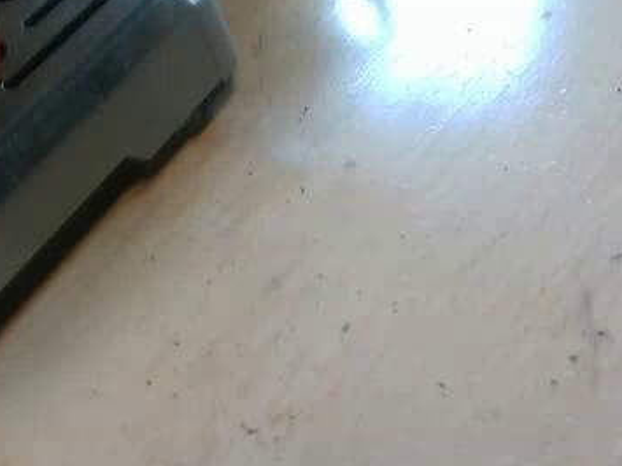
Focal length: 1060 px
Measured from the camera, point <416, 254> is 15 inches away.
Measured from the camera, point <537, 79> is 18 inches away.
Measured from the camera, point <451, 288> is 15 inches away.
